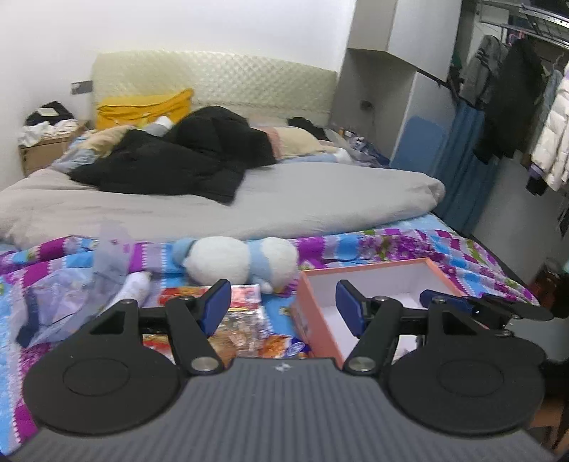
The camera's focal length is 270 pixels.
From this vantage point, how far off is the white-and-blue plush toy? [cm] Format: JSON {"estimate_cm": 52}
From end to end, how long is the white-and-blue plush toy? [cm] Format: JSON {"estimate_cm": 25}
